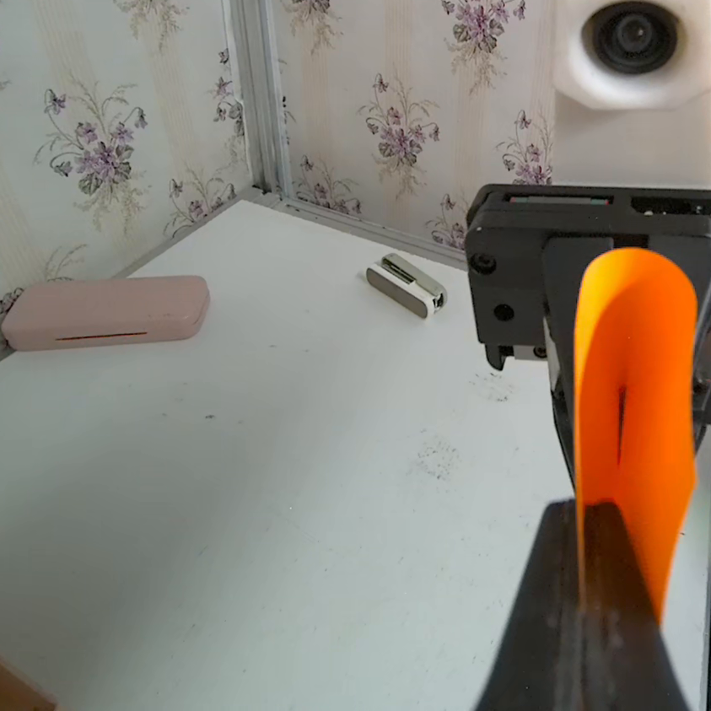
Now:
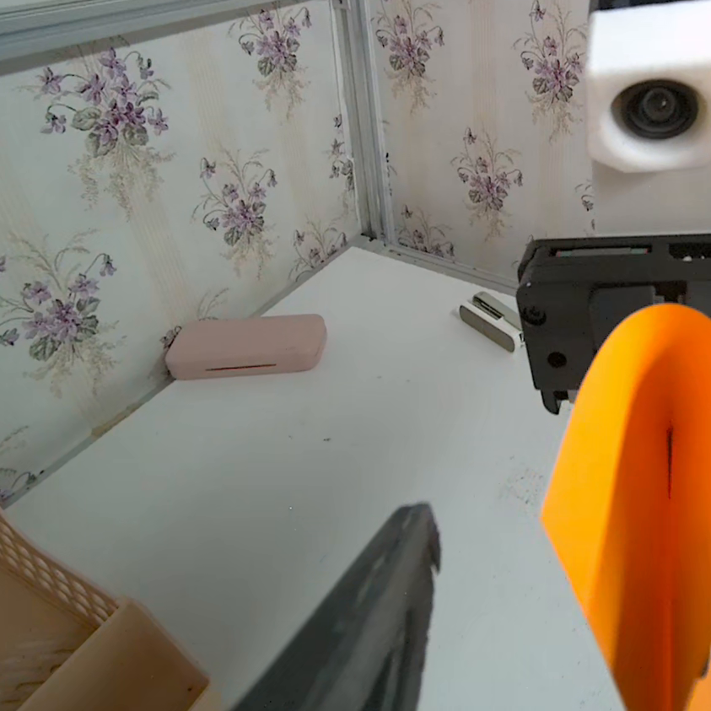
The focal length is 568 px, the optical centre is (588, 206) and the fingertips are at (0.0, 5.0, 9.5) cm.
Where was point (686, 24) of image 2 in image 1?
out of view
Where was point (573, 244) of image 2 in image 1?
[527, 191]
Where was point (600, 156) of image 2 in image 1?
[565, 87]
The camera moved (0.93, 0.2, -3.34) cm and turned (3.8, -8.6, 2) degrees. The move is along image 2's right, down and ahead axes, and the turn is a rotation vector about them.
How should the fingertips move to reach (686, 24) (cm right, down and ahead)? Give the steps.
In image 1: out of view, so can't triangulate
Estimated depth ≈ 15.3 cm
Right of the camera ≈ 2.6 cm
Down from the camera ≈ -4.6 cm
From the fingertips = (right, down, depth) − fingertips = (2.6, -4.6, 15.3) − (0.0, 5.0, 9.5) = (2.6, -9.6, 5.8) cm
Between the fingers? no
